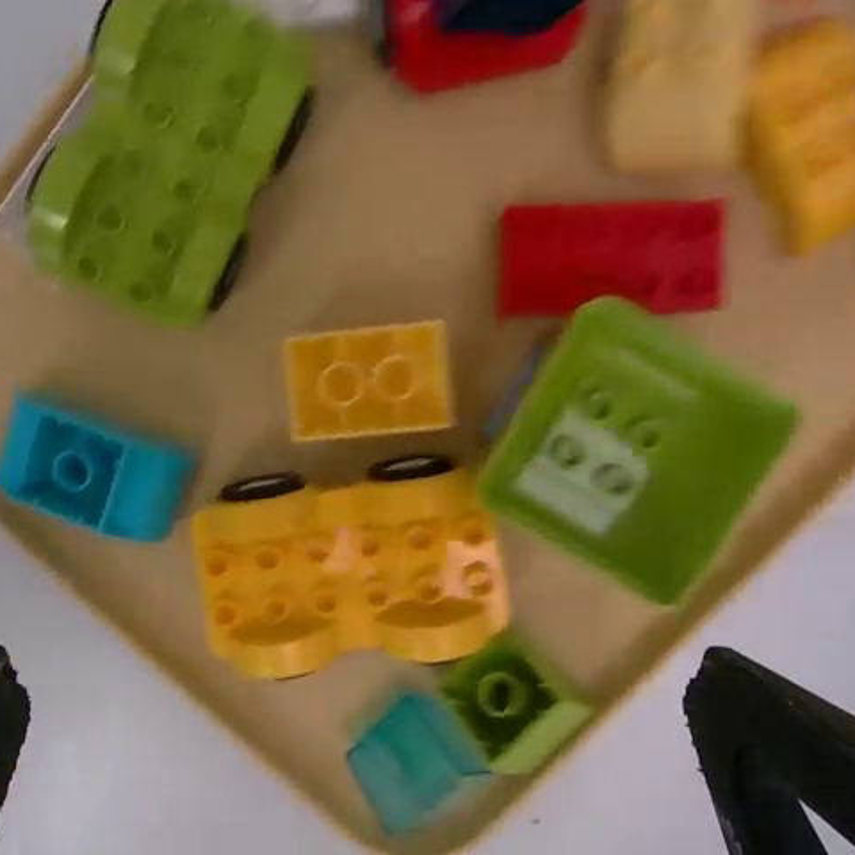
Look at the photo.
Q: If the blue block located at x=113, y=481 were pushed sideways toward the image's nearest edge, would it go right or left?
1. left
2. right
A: 1. left
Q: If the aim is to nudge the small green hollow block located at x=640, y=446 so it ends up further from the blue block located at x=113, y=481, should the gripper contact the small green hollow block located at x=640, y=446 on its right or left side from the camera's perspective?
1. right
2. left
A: 2. left
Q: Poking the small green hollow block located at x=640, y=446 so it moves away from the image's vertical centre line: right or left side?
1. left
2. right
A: 1. left
